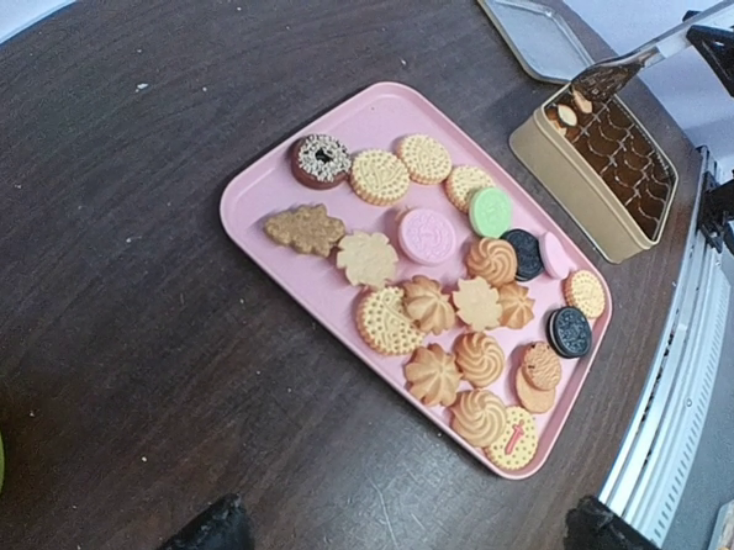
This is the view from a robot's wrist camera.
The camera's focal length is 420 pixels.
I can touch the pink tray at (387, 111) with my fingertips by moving 1 inch left, 4 inches up and 13 inches forward.
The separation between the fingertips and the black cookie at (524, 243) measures 12 inches.
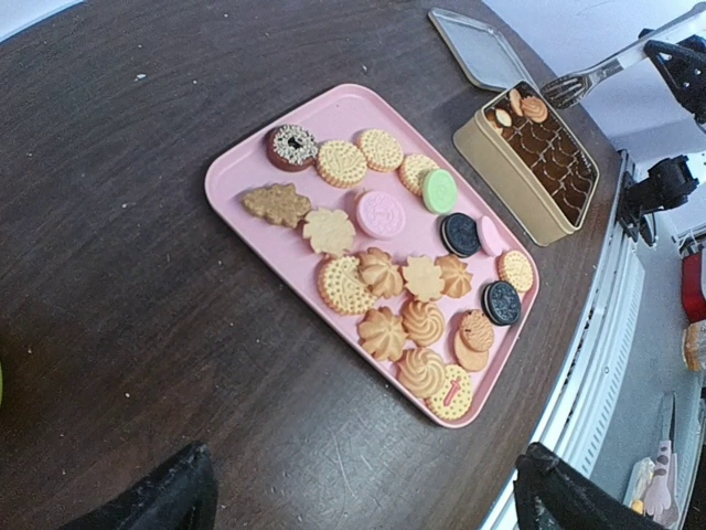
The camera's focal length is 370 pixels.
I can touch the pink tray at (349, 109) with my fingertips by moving 1 inch left, 4 inches up and 13 inches forward.
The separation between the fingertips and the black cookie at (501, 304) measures 11 inches.
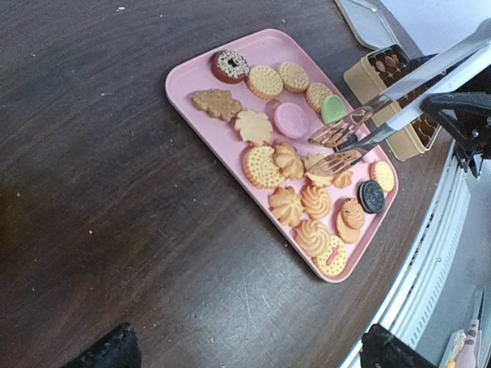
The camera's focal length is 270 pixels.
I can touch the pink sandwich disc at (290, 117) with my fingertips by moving 2 inches right, 2 inches up and 10 inches forward.
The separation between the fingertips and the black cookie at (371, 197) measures 12 inches.
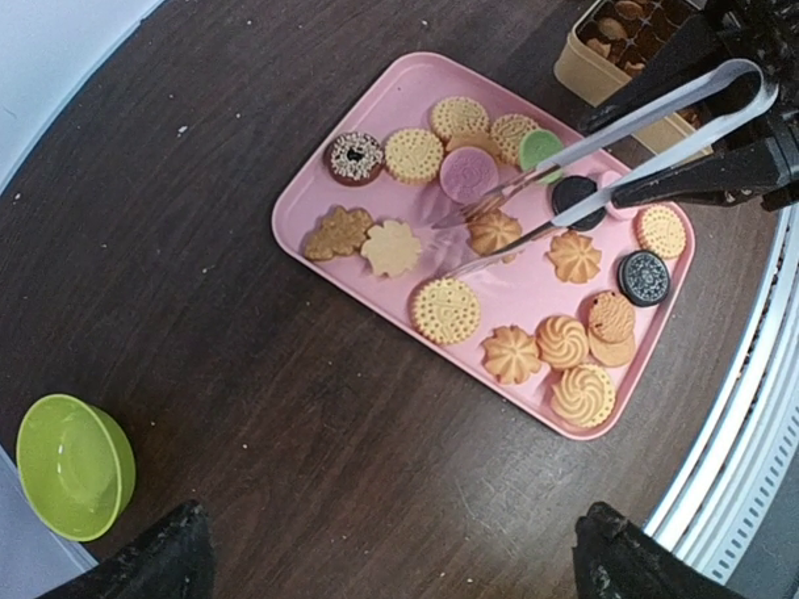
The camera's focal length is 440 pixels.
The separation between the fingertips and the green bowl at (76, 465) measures 13 inches.
